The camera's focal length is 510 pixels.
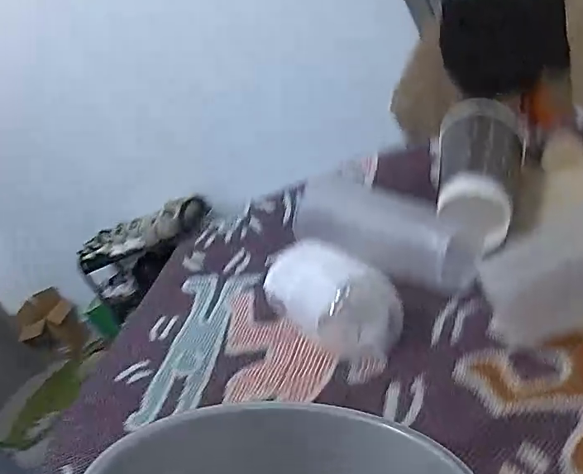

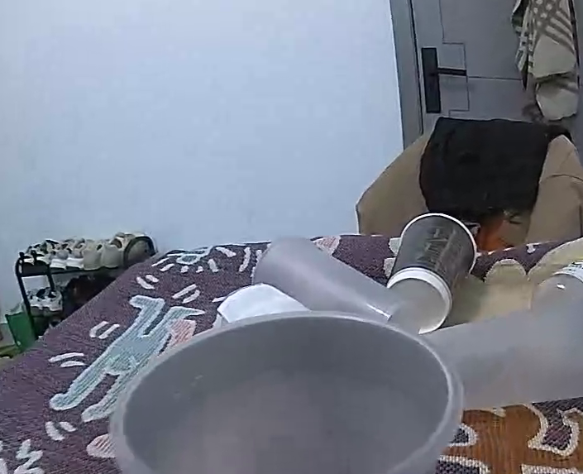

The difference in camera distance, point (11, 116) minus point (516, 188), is one hundred twelve centimetres.
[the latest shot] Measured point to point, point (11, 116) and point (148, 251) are ninety-eight centimetres apart.
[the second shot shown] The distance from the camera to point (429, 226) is fifty-four centimetres.
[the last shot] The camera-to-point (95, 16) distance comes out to one hundred ninety centimetres.
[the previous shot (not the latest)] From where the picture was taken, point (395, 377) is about thirty-two centimetres away.
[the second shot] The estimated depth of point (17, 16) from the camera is one hundred ninety-five centimetres.
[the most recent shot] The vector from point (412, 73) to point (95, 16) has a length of one hundred twenty-eight centimetres.
